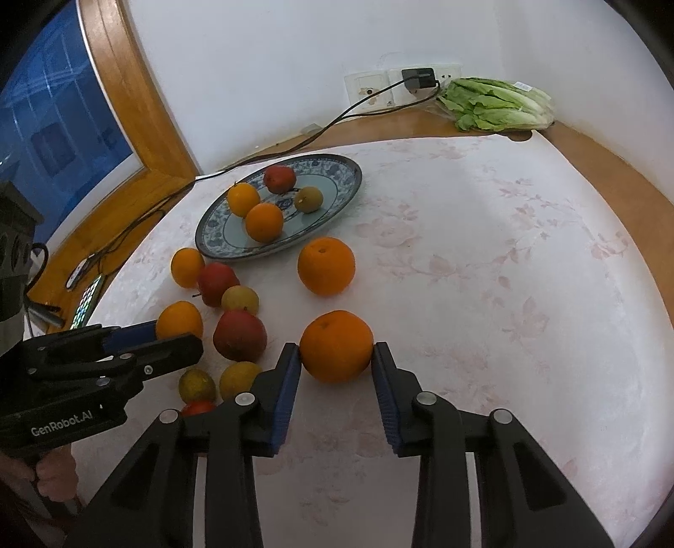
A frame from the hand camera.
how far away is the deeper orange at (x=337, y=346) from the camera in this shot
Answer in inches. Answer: That's 4 inches.
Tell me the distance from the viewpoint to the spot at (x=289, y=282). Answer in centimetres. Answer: Maybe 18 centimetres.
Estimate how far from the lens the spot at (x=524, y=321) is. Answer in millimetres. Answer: 116 millimetres.
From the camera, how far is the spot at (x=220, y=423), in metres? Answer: I'd say 0.06 metres.
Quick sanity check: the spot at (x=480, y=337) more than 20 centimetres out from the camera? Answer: No
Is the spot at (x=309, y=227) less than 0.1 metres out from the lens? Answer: No
